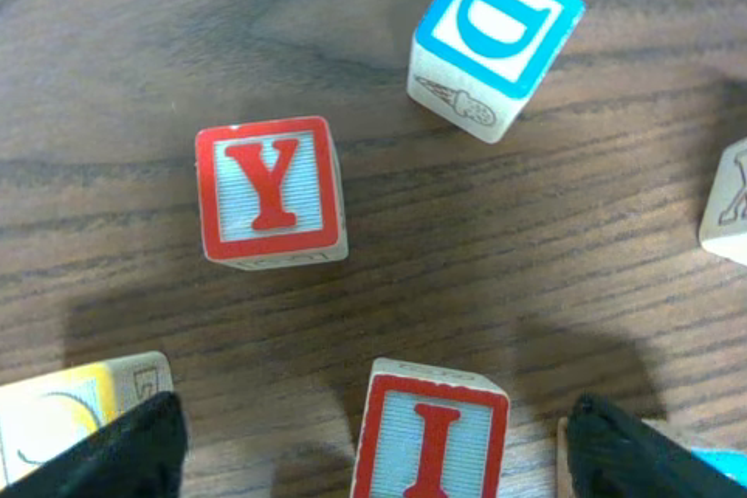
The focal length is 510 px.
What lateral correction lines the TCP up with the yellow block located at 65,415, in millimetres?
My estimate is 64 mm to the left.
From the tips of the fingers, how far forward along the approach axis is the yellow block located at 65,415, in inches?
Still 0.3 in.
